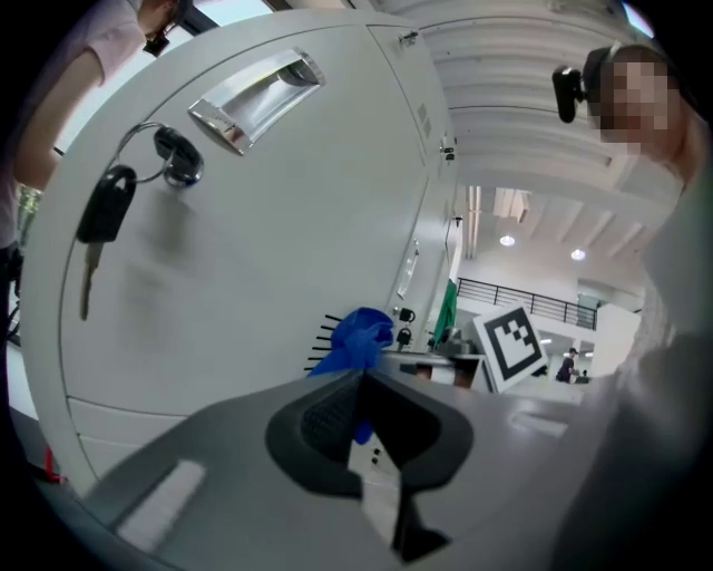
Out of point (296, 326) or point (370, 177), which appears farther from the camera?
point (370, 177)

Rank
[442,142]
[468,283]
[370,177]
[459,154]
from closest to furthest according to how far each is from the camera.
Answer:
[370,177] → [442,142] → [459,154] → [468,283]

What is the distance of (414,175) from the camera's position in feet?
0.84

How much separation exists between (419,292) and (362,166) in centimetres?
30.7

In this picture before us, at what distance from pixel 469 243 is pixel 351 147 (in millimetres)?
6514

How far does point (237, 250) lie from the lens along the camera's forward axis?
8.6cm

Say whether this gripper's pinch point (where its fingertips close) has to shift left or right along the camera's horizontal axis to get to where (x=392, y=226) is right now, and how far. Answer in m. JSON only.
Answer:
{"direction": "right", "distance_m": 0.040}

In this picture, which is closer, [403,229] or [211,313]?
[211,313]

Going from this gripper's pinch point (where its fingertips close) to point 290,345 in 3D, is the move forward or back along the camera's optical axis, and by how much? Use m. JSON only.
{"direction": "forward", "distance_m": 0.021}

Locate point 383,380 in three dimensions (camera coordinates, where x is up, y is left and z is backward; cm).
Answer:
(-5.4, -1.4, -8.8)

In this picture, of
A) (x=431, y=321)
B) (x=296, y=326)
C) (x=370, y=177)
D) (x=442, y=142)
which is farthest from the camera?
(x=431, y=321)

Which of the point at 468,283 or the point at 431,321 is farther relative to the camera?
the point at 468,283

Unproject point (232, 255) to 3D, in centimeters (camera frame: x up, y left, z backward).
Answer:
(1.8, 7.4, -8.4)

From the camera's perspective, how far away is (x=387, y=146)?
0.18 meters

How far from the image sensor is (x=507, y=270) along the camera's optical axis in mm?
4688

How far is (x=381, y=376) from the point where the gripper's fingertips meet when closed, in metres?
0.02

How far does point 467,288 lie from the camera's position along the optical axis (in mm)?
5541

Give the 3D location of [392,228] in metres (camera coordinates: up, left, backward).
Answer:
(0.082, -0.048, -0.227)

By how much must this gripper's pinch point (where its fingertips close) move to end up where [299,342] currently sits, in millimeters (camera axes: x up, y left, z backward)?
(4, 60, -28)

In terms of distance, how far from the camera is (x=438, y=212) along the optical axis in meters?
0.41

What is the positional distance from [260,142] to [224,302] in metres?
0.10

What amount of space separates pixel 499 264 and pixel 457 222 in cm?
625.6

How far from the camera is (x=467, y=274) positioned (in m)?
5.54

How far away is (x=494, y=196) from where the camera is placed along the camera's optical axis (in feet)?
11.43

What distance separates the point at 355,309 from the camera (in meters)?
0.20

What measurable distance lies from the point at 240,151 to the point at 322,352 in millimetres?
179

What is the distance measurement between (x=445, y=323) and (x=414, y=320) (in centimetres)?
117.7
